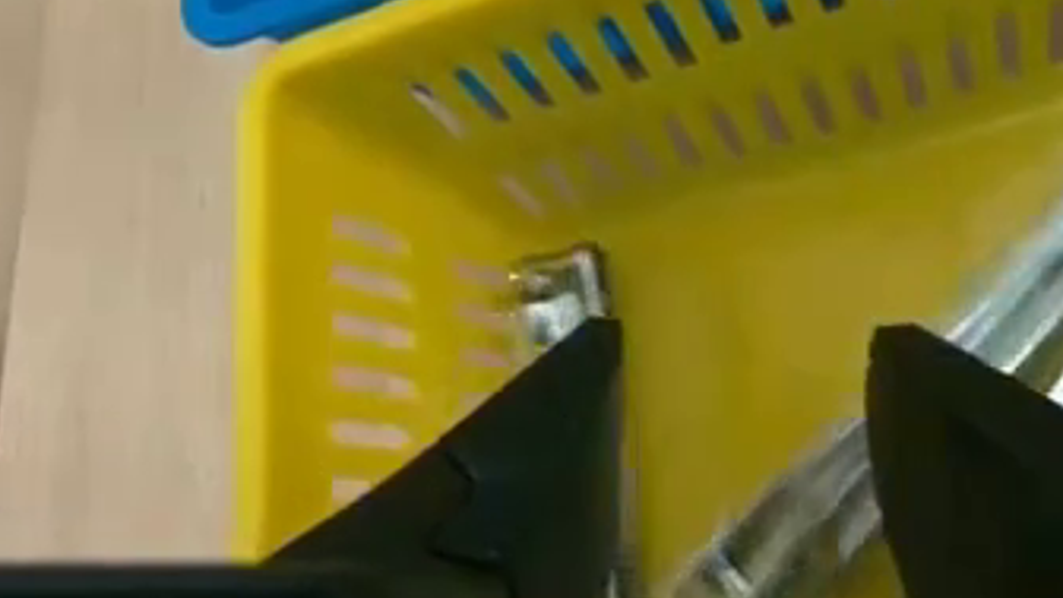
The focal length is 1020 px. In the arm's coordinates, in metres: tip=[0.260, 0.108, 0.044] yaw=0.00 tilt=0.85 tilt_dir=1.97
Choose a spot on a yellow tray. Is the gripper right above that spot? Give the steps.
Yellow tray: at (384, 150)
Where the gripper would land: (842, 425)
Error right in the image ≈ -0.053 m
Error up in the image ≈ 0.036 m
Image right, in the arm's axes = (cos(yaw), sin(yaw)) = (cos(0.00), sin(0.00)) = (1.000, 0.000)
Image up, in the arm's axes = (-sin(yaw), cos(yaw)) = (0.000, 1.000)
Move = error right * image right + error up * image up = -0.053 * (1.000, 0.000) + 0.036 * (0.000, 1.000) = (-0.053, 0.036) m
Target = tip + move = (0.260, 0.108) + (-0.053, 0.036) = (0.207, 0.144) m
Distance to move = sqrt((-0.053)^2 + 0.036^2) = 0.064 m
Lined up (within 0.02 m)? 0.064 >= 0.02, so no
